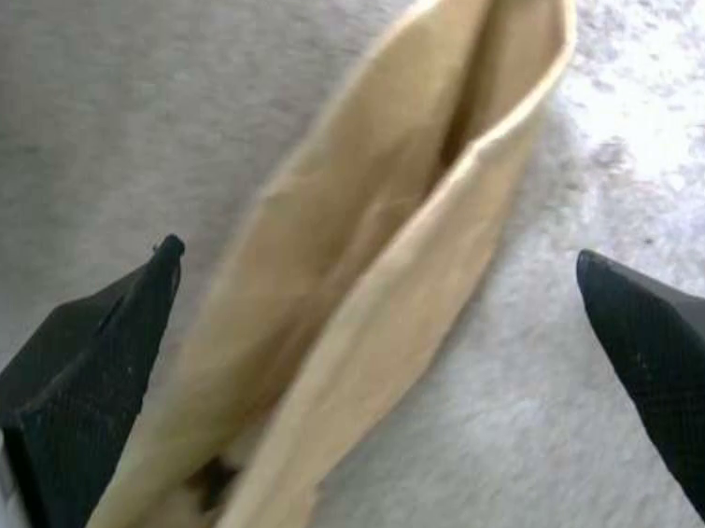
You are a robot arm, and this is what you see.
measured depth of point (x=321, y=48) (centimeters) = 20.8
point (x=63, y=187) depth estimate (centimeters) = 22.1
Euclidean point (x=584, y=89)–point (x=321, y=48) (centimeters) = 11.2
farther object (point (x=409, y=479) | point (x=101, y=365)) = point (x=409, y=479)
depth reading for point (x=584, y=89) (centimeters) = 18.5
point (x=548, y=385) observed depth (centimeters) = 17.1
